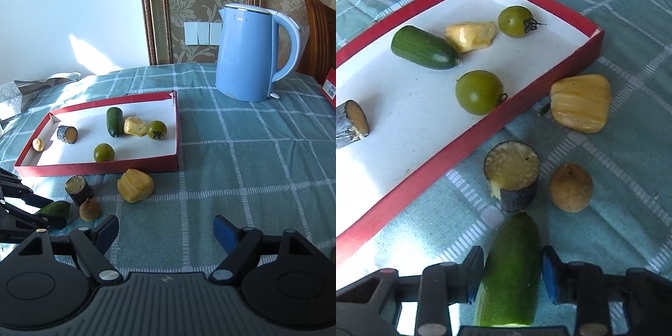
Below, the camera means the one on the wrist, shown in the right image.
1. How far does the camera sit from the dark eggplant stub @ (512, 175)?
Roughly 16.0 cm.
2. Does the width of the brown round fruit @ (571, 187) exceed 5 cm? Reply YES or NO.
NO
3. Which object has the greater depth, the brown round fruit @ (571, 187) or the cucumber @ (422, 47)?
I think the cucumber.
